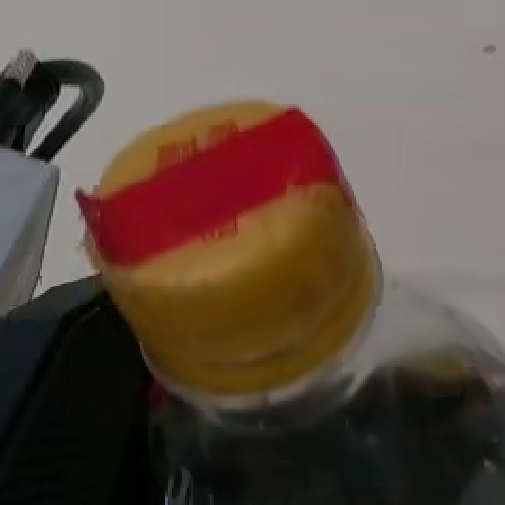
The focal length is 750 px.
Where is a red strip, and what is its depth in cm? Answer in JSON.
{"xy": [193, 197], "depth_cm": 7.3}
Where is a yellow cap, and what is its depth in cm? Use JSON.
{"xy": [239, 311], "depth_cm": 7.1}
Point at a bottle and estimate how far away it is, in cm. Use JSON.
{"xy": [348, 447], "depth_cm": 9.4}
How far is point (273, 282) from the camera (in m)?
0.071
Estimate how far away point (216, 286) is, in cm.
7.0
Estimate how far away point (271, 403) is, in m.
0.085
